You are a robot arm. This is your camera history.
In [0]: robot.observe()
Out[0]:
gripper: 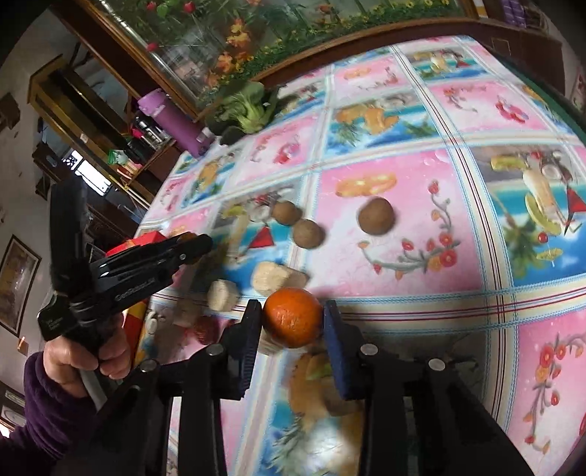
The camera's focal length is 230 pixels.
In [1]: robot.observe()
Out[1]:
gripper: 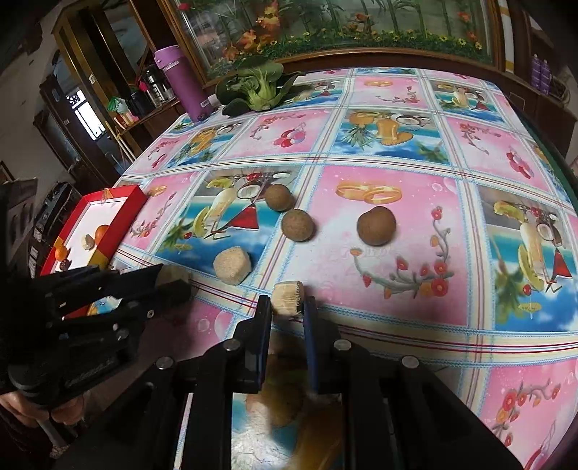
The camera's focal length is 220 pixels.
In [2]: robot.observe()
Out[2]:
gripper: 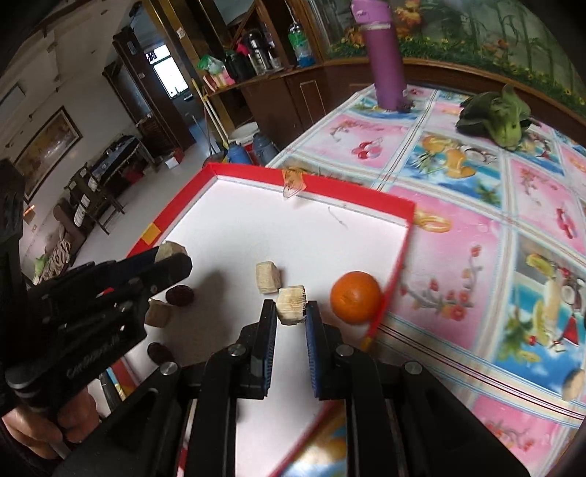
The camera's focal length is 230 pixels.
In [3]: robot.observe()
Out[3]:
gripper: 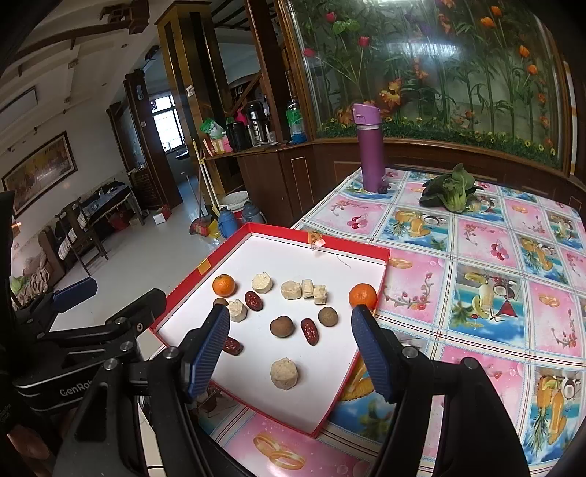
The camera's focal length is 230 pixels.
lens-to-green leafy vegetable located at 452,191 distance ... 13.8 inches
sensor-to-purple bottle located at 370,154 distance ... 18.6 inches
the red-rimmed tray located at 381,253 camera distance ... 11.9 inches
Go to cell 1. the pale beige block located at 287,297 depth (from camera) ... 4.1 inches
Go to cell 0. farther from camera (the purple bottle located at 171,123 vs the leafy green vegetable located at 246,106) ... the purple bottle
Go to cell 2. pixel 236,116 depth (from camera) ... 67.4 inches
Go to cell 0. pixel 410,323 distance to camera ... 4.2 inches
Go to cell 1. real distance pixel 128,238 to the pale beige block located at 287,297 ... 9.6 inches
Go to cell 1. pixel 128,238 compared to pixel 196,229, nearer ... pixel 196,229
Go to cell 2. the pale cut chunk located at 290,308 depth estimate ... 4.2 inches
